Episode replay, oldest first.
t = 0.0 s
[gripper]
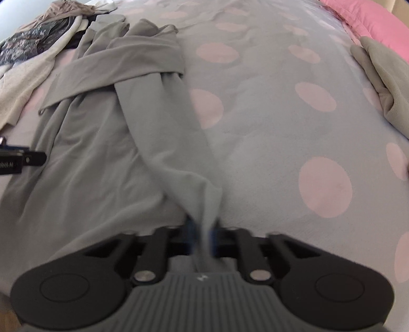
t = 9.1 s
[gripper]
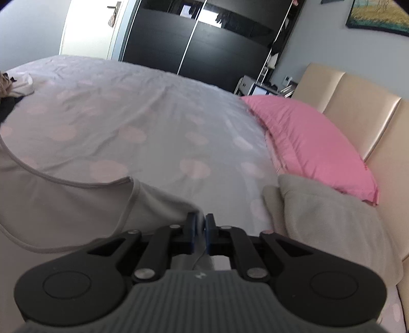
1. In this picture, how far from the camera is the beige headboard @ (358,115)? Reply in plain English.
Estimated at 26.2 in.
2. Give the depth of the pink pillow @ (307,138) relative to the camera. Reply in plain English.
It's roughly 22.7 in from the lens.
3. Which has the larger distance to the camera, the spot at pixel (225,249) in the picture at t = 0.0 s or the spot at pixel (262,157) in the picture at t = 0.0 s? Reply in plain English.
The spot at pixel (262,157) in the picture at t = 0.0 s, I'd say.
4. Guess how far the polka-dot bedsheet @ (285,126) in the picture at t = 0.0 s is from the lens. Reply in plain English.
Estimated at 7.9 in.
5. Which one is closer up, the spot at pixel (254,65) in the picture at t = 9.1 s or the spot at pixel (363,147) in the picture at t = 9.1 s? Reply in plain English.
Going with the spot at pixel (363,147) in the picture at t = 9.1 s.
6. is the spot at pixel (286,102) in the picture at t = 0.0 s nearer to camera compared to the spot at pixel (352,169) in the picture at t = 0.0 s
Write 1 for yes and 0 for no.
0
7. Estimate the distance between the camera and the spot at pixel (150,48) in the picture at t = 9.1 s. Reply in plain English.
The camera is 67.0 in from the spot at pixel (150,48) in the picture at t = 9.1 s.
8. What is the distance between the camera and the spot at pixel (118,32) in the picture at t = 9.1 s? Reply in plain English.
Estimated at 60.8 in.
